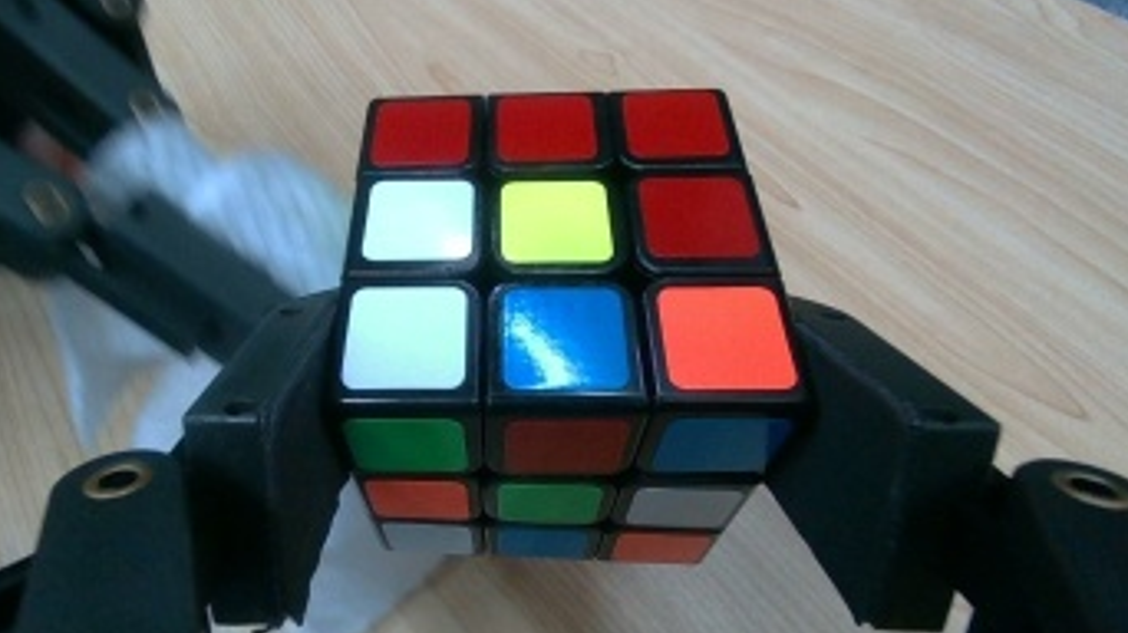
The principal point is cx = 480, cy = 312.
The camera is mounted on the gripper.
Suppose the camera sits at the origin with axes x right, y down, z forward. Where, in m, is the wipe?
[-0.030, -0.016, 0.112]

